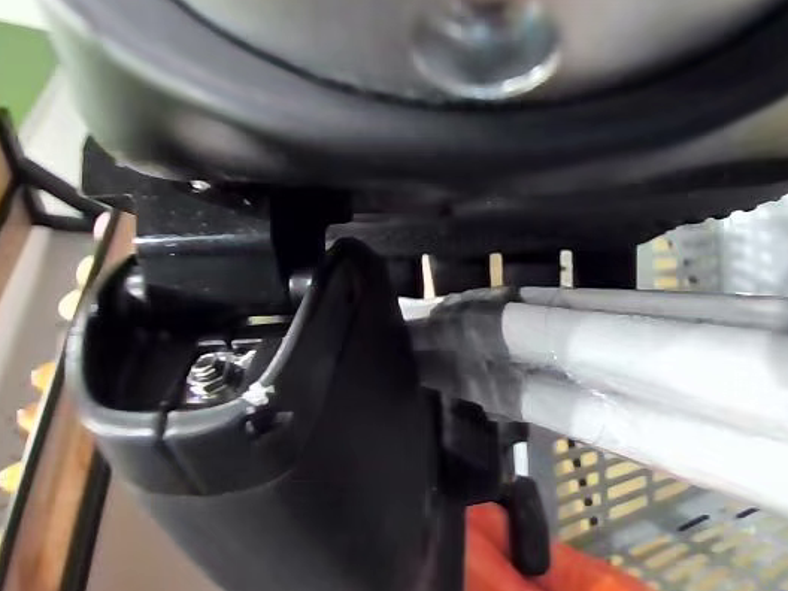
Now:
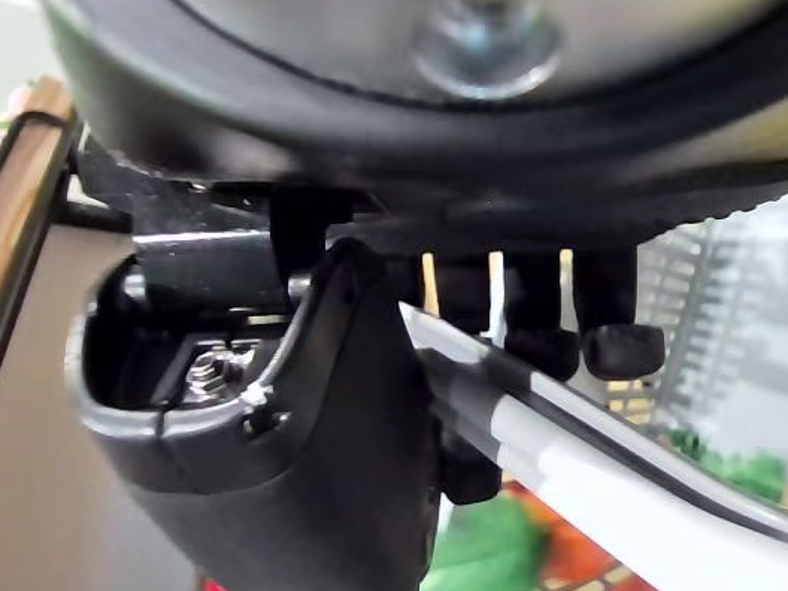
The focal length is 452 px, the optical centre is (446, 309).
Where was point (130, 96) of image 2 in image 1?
on the gripper
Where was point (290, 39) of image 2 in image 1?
on the gripper
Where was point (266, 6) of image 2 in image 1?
on the gripper
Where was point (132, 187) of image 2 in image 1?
on the gripper
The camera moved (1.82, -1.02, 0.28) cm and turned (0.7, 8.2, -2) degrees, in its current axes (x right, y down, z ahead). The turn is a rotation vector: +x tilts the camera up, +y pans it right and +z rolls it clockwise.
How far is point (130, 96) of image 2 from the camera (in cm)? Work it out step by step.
Same point in image 1: it moves with the camera, so can't triangulate
Depth by eye ≈ 4.7 cm
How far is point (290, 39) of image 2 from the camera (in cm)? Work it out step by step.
Same point in image 1: it moves with the camera, so can't triangulate
Depth by eye ≈ 4.3 cm
